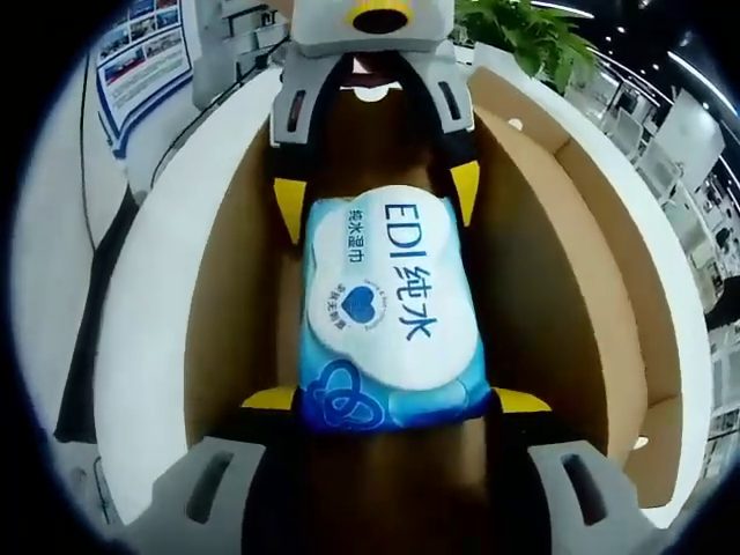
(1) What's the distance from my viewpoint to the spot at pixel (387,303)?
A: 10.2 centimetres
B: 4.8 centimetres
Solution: A
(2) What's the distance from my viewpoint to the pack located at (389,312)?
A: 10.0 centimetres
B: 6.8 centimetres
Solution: A
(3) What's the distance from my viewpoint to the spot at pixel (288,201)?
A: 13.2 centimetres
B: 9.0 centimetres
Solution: A
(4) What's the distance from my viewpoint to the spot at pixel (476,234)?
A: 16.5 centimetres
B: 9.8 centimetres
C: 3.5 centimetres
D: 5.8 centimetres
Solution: A
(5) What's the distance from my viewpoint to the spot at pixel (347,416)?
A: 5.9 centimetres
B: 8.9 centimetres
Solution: B
